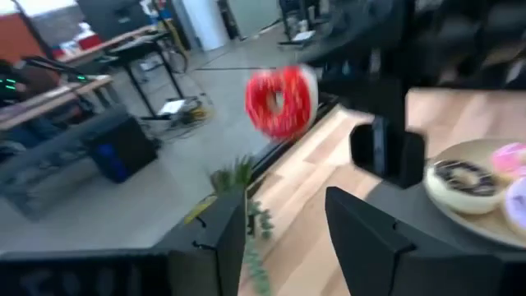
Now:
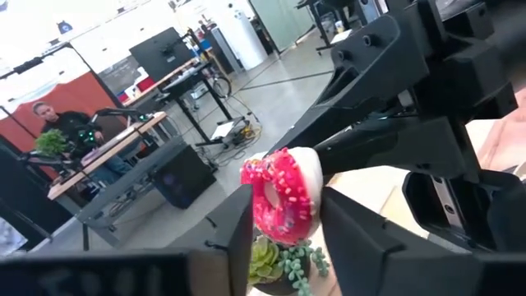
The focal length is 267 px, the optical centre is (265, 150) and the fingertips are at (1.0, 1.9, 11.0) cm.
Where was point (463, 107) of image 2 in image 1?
[415, 72]
